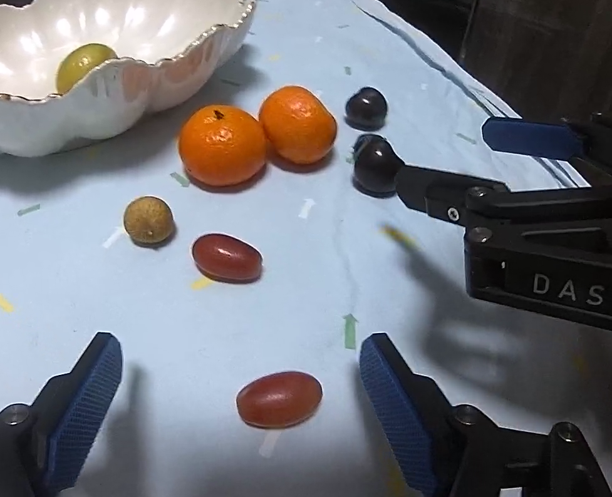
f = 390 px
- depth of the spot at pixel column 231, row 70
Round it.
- The distance between the lens and the spot at pixel column 231, row 70 is 11 inches.
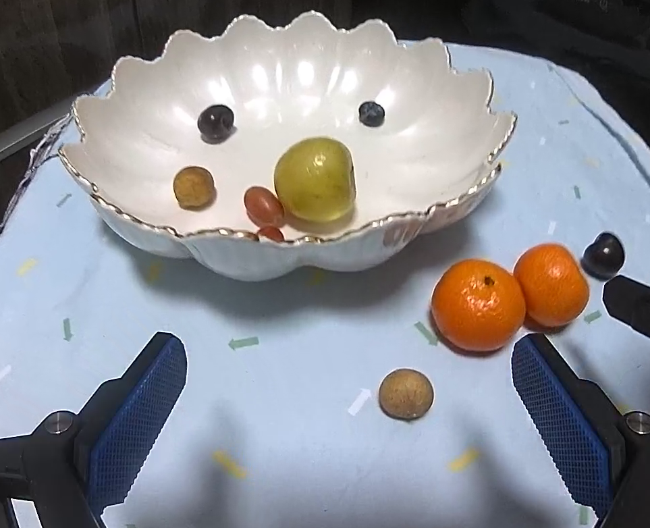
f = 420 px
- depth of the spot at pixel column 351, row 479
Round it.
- The distance between the lens and the spot at pixel column 351, row 479 is 6 inches.
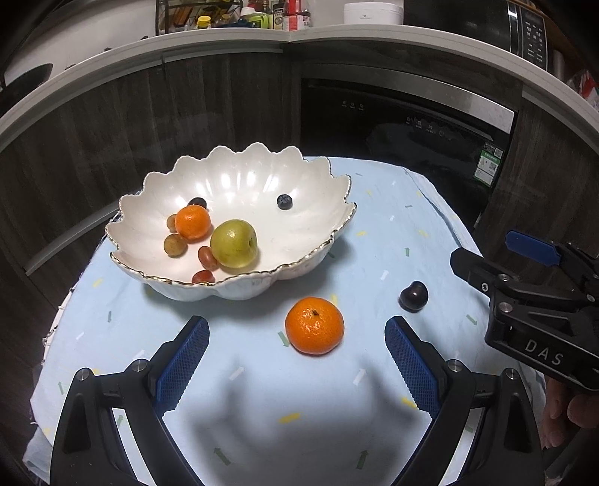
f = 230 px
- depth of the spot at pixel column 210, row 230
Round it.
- The distance between the lens and the spot at pixel column 210, row 230 is 11 inches.
